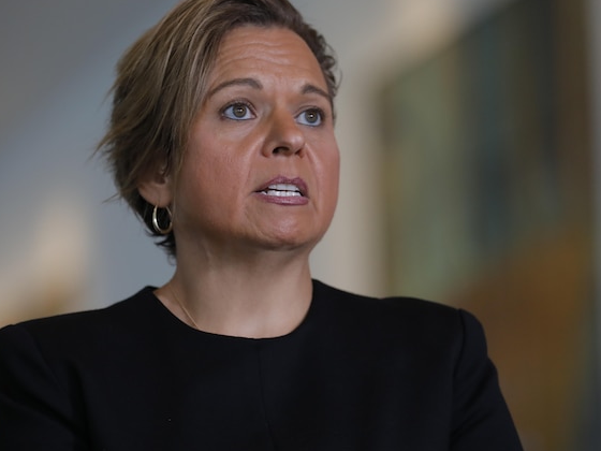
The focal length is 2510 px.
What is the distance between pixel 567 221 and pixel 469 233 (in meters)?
1.56

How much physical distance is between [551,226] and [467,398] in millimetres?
7474

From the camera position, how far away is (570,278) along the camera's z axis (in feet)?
36.9

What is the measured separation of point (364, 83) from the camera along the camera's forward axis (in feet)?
48.3

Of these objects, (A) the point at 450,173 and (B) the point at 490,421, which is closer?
(B) the point at 490,421

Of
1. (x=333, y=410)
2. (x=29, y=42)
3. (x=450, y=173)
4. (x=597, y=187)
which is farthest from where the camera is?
(x=29, y=42)

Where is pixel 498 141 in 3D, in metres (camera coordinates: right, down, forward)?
(0.97, -0.41, 12.30)

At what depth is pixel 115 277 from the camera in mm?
20651

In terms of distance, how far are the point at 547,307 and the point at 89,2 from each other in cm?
902

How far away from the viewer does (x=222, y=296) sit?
4311 millimetres

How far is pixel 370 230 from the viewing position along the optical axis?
47.8 feet

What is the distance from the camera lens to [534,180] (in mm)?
11783

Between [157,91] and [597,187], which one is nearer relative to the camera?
[157,91]

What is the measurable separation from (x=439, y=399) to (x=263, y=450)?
32 centimetres

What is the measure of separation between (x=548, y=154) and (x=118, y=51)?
10.2 meters

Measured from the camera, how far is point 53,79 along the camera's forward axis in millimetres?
22520

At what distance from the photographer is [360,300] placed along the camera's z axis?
4.45 metres

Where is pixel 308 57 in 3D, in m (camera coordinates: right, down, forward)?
(0.01, -0.30, 4.52)

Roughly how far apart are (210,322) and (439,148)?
9.06 m

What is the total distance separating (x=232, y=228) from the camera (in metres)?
4.20

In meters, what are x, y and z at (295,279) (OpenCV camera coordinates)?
(-0.01, 0.09, 4.33)

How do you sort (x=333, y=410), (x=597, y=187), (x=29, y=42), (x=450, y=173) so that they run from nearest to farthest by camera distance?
(x=333, y=410) < (x=597, y=187) < (x=450, y=173) < (x=29, y=42)

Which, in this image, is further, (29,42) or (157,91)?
(29,42)
